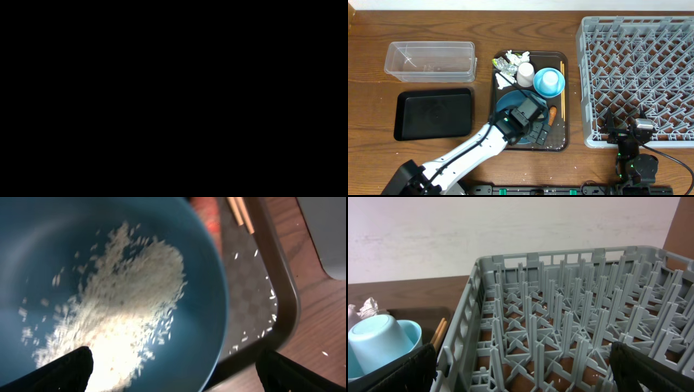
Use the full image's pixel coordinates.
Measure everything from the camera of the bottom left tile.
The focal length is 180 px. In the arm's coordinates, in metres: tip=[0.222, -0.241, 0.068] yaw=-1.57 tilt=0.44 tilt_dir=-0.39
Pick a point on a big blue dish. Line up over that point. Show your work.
Big blue dish: at (108, 241)
Going straight down, the gripper lands at: (160, 327)
Offset right in the image ≈ -0.046 m
Offset up in the image ≈ 0.076 m
Image right, in the arm's axes = (cos(yaw), sin(yaw)) = (cos(-1.57), sin(-1.57)) = (0.001, -1.000)
Image up, in the arm's axes = (-sin(yaw), cos(yaw)) = (1.000, 0.001)
Move = offset right * image right + offset up * image up = -0.046 * (0.001, -1.000) + 0.076 * (1.000, 0.001) = (0.076, 0.046) m
Goal = tip + move = (0.222, -0.241) + (0.076, 0.046) = (0.298, -0.195) m
Distance to move = sqrt(0.076^2 + 0.046^2) = 0.089 m
Already lined up (within 0.02 m)? 0.089 >= 0.02, so no
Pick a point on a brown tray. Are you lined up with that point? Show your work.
Brown tray: at (249, 289)
Going straight down, the gripper lands at: (160, 327)
Offset right in the image ≈ 0.093 m
Offset up in the image ≈ 0.035 m
Image right, in the arm's axes = (cos(yaw), sin(yaw)) = (cos(-1.57), sin(-1.57)) = (0.001, -1.000)
Image up, in the arm's axes = (-sin(yaw), cos(yaw)) = (1.000, 0.001)
Move = offset right * image right + offset up * image up = 0.093 * (0.001, -1.000) + 0.035 * (1.000, 0.001) = (0.035, -0.093) m
Goal = tip + move = (0.222, -0.241) + (0.035, -0.093) = (0.257, -0.334) m
Distance to move = sqrt(0.035^2 + (-0.093)^2) = 0.099 m
Lined up (within 0.02 m)? 0.099 >= 0.02, so no
